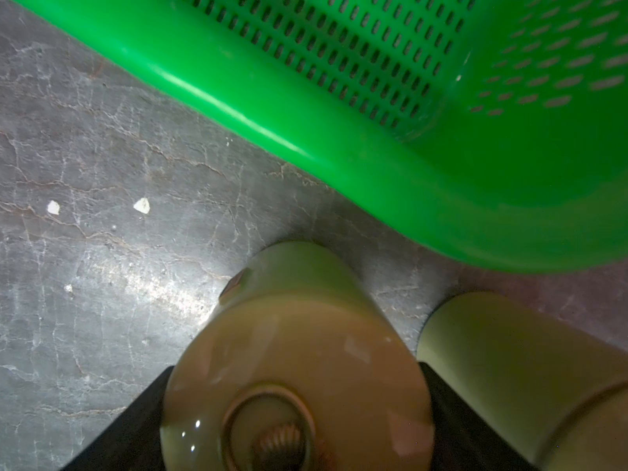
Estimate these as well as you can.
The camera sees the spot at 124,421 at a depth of 6.9 cm.
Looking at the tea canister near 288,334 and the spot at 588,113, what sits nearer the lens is the tea canister near 288,334.
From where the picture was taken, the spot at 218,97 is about 5.1 cm away.
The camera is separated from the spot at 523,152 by 10.0 cm.
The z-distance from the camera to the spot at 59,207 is 13.6 cm.
